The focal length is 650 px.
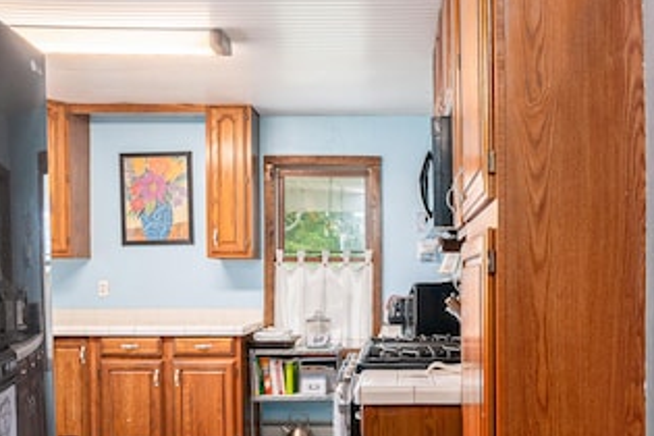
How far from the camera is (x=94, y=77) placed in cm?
427

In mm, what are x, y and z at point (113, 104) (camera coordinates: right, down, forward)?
(-1374, -726, 4870)

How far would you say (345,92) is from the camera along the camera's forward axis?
4285mm

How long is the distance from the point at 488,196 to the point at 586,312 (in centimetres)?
30

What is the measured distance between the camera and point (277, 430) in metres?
4.59

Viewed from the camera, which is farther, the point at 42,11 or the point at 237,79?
the point at 237,79

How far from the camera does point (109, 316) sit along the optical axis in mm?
4937

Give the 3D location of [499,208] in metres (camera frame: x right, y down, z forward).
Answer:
(0.33, -0.02, 1.19)

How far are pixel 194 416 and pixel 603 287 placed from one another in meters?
3.52

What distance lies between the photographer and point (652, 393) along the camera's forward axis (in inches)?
42.6

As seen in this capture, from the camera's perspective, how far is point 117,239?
497cm

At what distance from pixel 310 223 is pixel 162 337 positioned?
50.5 inches

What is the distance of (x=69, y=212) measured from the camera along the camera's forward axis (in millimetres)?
4797

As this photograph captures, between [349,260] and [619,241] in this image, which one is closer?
[619,241]

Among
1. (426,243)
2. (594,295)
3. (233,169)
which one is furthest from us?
(233,169)

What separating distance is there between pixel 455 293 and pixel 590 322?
2.05 metres

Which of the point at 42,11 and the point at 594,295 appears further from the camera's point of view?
the point at 42,11

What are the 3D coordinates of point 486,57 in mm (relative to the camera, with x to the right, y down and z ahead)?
(321, -317, 1294)

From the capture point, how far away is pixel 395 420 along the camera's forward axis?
1796 mm

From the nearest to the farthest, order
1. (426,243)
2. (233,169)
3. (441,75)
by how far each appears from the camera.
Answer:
(441,75) → (426,243) → (233,169)

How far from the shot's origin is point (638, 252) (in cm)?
113

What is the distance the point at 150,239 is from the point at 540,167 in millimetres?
4078

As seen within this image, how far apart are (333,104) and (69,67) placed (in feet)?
5.02
